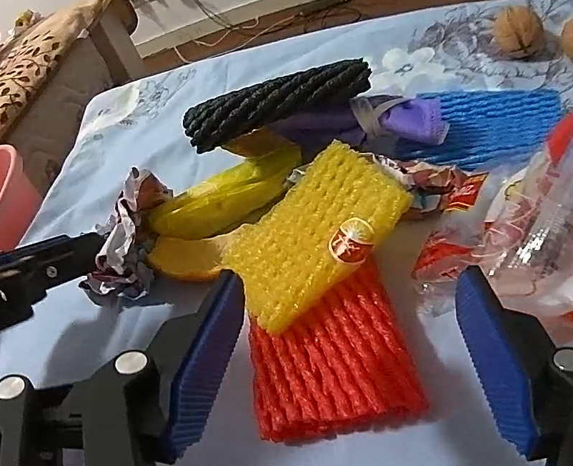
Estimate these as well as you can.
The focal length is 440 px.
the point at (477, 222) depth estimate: 16 cm
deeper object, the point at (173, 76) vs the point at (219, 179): the point at (173, 76)
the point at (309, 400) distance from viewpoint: 15 cm
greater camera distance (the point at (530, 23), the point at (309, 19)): the point at (309, 19)
